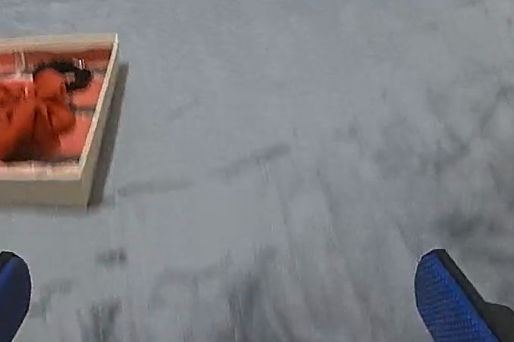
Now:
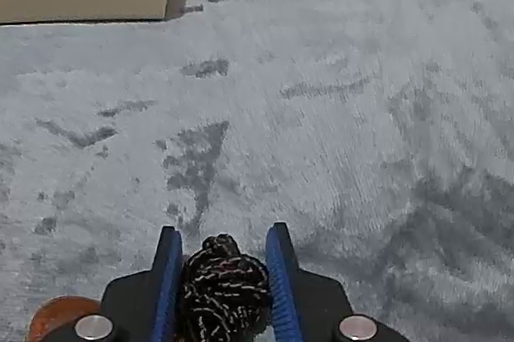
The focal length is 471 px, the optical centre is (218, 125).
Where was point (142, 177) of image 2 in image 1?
[67, 337]
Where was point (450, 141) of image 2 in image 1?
[267, 313]
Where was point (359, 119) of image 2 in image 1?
[206, 298]
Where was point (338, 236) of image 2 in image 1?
out of view
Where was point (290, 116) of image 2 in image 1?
[160, 296]
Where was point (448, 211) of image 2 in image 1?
out of view
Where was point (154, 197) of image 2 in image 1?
out of view
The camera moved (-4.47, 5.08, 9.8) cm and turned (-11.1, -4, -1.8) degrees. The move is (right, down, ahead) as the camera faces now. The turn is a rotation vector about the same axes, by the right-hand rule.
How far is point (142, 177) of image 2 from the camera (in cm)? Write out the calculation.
In image 1: (67, 337)
Lens distortion: too large to triangulate
Estimated depth: about 16.0 cm
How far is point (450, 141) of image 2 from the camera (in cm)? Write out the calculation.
In image 1: (267, 313)
Lens distortion: too large to triangulate
Estimated depth: about 16.5 cm
